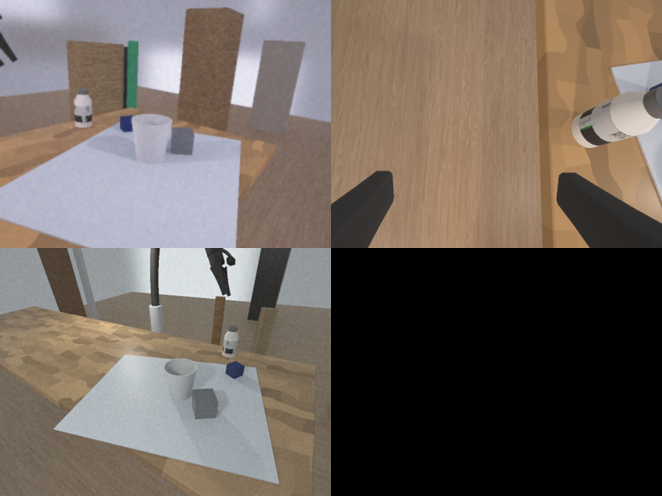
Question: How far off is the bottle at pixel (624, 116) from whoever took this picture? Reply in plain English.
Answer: 28.6 cm, roughly.

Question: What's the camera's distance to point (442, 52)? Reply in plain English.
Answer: Point (442, 52) sits about 122.3 cm away.

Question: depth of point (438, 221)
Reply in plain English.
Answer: 97.3 cm or so.

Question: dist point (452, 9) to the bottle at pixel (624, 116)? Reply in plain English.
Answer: It comes to 124.4 cm.

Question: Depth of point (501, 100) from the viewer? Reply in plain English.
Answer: I'd say 126.8 cm.

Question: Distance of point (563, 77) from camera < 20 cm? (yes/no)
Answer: No

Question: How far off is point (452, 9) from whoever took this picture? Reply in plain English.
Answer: Approximately 131.9 cm.

